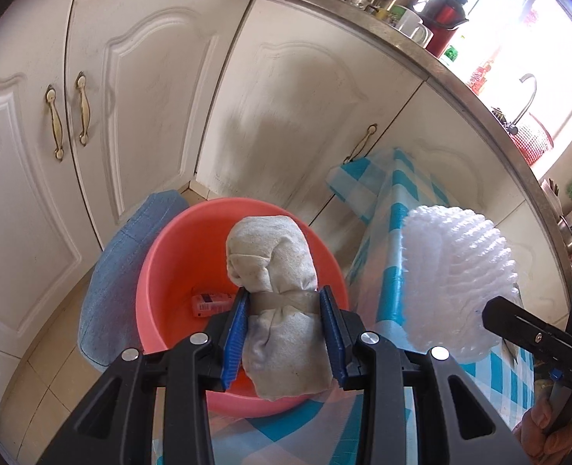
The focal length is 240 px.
Guess how far the blue cushion is from the lens. Roughly is fine.
0.18 m
Relative to the camera, is the small pink packet farther off than pixel (412, 143)?
no
What's the range from the camera to pixel (443, 86)? Roughly is fine.
0.33 m
